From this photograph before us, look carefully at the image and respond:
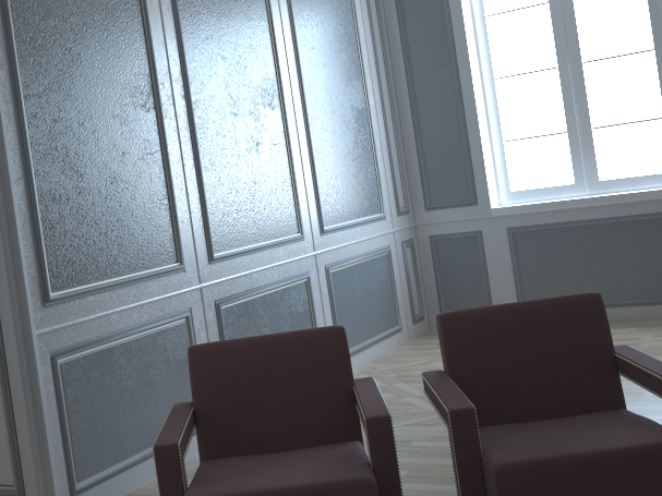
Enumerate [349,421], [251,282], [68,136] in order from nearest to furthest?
[349,421]
[68,136]
[251,282]

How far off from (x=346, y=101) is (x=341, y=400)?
3.01 metres

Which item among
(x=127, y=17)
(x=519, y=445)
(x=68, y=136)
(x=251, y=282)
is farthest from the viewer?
(x=251, y=282)

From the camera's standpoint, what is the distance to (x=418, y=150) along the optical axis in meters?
6.04

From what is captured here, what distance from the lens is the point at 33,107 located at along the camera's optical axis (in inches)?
128

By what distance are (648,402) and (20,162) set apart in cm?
253

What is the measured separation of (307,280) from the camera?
15.9 feet

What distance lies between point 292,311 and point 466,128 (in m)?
1.87

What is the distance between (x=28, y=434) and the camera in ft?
10.3

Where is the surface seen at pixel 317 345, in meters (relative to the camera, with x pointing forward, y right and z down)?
(2.70, -0.04, 0.27)

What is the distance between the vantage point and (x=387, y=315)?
5.64 m

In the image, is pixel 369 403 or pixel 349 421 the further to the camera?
pixel 349 421

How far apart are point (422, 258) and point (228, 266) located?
2.15 m

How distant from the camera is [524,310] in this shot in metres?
2.70

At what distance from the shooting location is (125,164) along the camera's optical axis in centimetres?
367

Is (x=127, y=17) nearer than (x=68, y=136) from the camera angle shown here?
No

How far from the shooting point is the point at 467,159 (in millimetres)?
5900

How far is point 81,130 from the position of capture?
346cm

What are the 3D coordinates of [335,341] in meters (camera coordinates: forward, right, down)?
(2.70, 0.01, 0.26)

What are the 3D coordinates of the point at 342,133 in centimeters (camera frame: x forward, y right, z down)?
(535, 7, -63)

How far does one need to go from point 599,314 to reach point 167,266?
1787mm

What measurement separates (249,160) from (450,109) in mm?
1879

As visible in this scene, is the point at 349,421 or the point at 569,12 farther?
the point at 569,12
